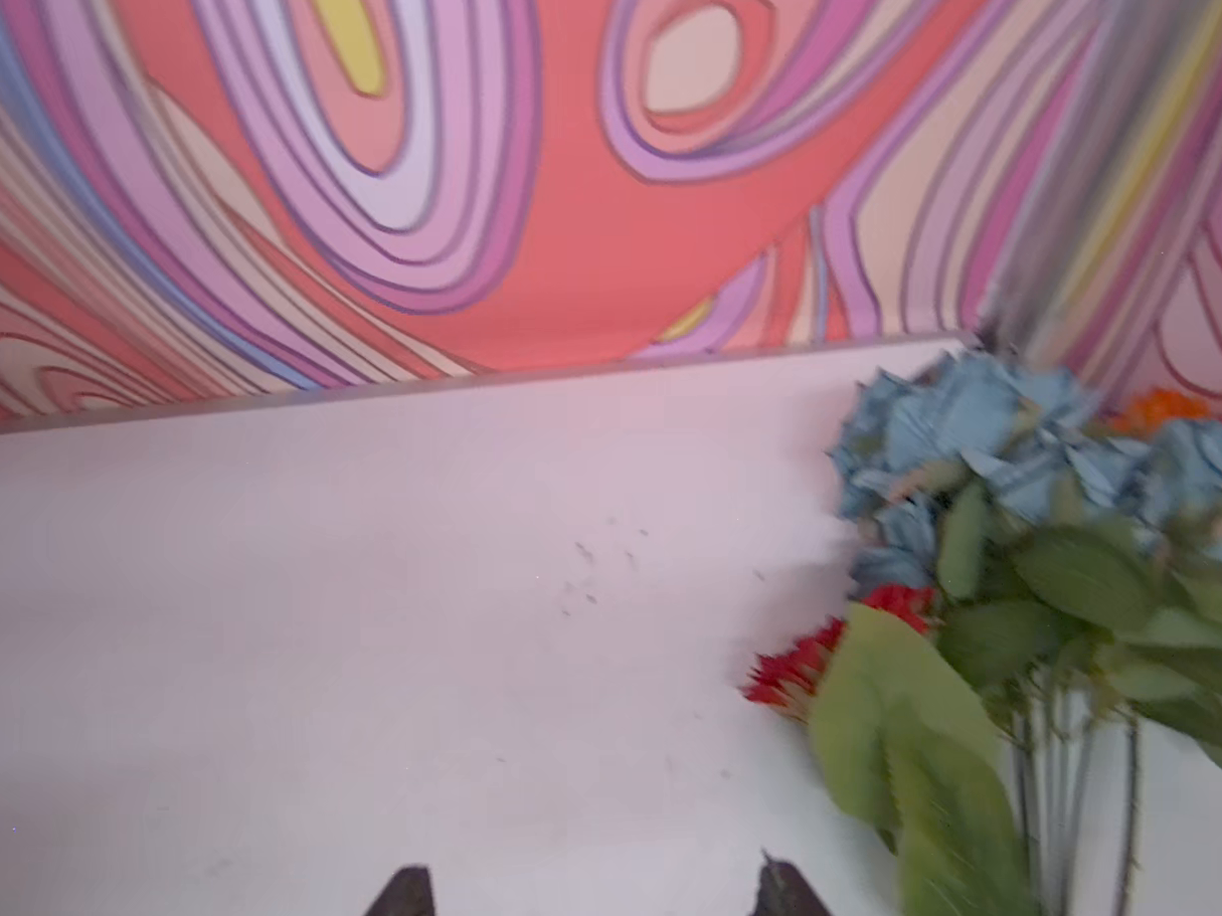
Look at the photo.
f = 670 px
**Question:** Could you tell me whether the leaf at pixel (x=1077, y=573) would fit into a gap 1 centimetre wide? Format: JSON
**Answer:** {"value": false}

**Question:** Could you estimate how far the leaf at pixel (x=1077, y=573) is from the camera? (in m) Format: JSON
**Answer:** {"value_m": 0.266}

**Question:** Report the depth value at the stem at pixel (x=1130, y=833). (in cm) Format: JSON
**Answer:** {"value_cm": 29.3}

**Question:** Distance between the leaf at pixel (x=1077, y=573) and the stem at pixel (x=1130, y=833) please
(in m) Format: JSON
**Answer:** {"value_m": 0.119}

